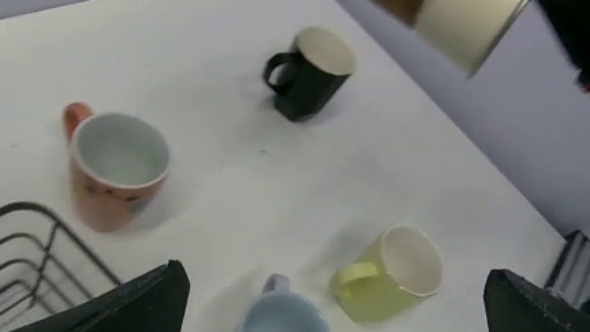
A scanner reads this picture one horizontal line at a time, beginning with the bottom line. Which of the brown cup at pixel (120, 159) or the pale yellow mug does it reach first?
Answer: the pale yellow mug
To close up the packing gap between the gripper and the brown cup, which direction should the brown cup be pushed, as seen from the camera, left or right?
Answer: right
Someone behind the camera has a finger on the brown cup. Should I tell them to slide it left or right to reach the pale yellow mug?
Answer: right
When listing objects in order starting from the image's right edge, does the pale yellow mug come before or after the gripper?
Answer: before
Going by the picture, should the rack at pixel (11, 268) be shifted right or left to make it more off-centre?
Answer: left
